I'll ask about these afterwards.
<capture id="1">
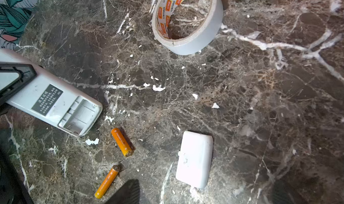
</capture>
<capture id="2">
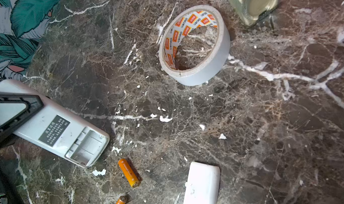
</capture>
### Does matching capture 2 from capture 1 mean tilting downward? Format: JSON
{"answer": "no"}

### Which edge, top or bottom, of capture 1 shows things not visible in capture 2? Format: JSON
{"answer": "bottom"}

